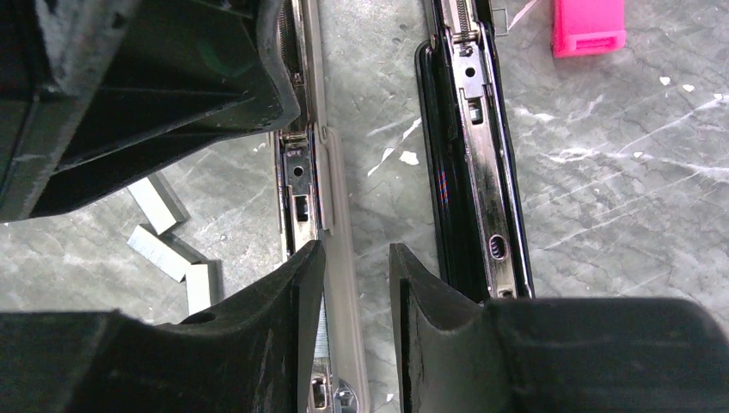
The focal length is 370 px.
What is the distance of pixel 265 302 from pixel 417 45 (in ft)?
0.468

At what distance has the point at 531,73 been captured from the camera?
17.4 centimetres

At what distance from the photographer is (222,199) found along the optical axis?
0.617ft

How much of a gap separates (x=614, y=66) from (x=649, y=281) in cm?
10.1

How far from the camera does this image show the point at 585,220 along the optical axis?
0.174 meters

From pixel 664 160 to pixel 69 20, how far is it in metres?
0.212

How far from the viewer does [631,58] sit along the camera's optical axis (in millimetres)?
170

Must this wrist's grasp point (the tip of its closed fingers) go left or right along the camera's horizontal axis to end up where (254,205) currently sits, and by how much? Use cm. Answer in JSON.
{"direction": "left", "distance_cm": 5.3}

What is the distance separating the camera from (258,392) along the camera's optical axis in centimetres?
6.5

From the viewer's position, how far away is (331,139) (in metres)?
0.173

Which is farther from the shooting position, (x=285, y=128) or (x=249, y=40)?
(x=285, y=128)

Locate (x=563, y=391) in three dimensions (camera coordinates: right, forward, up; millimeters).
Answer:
(15, 30, -15)

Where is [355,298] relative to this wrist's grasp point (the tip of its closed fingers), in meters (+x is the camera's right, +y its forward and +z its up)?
(-0.002, 0.030, -0.026)

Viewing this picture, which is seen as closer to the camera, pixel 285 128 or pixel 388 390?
pixel 285 128

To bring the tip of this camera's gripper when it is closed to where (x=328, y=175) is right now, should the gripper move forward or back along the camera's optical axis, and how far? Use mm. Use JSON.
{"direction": "forward", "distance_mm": 22}

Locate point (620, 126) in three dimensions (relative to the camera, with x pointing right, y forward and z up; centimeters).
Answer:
(11.5, 17.1, 3.6)

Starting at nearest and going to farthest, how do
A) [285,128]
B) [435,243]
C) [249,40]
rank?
[249,40] → [285,128] → [435,243]

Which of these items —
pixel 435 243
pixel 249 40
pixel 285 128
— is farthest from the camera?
pixel 435 243

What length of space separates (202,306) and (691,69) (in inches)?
10.09

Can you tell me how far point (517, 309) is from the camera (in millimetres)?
34

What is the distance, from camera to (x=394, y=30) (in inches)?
7.02

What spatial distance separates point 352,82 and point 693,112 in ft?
0.517

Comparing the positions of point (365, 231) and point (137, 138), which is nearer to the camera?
point (137, 138)

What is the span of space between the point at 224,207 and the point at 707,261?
23.1 centimetres

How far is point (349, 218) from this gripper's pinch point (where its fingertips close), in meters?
0.034

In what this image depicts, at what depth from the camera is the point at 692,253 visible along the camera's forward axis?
17.0 centimetres

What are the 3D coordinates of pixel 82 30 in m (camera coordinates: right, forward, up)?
(-0.029, 0.036, 0.017)
